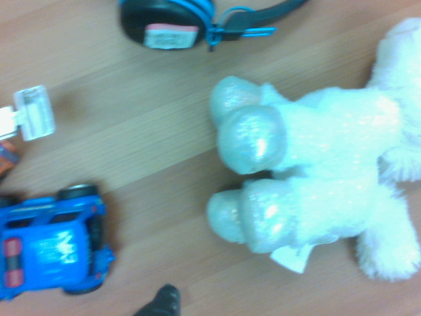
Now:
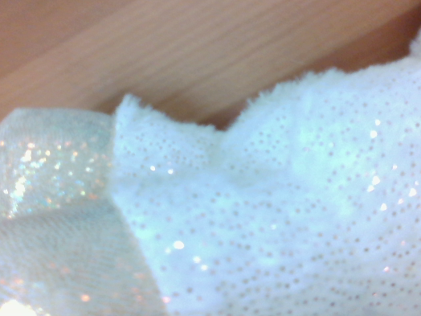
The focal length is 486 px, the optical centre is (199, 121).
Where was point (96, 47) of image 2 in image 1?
[174, 114]
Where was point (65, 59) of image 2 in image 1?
[157, 119]
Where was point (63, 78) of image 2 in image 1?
[155, 128]
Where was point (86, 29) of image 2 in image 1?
[169, 104]
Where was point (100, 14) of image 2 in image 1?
[178, 98]
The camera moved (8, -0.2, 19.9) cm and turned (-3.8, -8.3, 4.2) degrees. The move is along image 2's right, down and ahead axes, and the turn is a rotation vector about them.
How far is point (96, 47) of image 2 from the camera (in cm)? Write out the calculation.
Match in image 1: (174, 114)
Lens distortion: small
With the camera's turn undone = (174, 114) rotated by (3.8, 8.3, -4.2) degrees = (243, 81)
Parallax in x = 243 - 96 = 147 px
Pixels from centre = 243 - 199 = 44 px
Depth = (focal length * move right - pixels from centre * move ahead) / parallax = (486 * 8 - 44 * 19.9) / 147 = (3888 - 875.6) / 147 = 3012.4 / 147 = 20.5 cm
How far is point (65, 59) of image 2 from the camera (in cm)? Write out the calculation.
Match in image 1: (157, 119)
Lens distortion: small
With the camera's turn undone = (157, 119) rotated by (3.8, 8.3, -4.2) degrees = (226, 87)
Parallax in x = 226 - 65 = 161 px
Pixels from centre = 226 - 199 = 27 px
Depth = (focal length * move right - pixels from centre * move ahead) / parallax = (486 * 8 - 27 * 19.9) / 161 = (3888 - 537.3) / 161 = 3350.7 / 161 = 20.8 cm
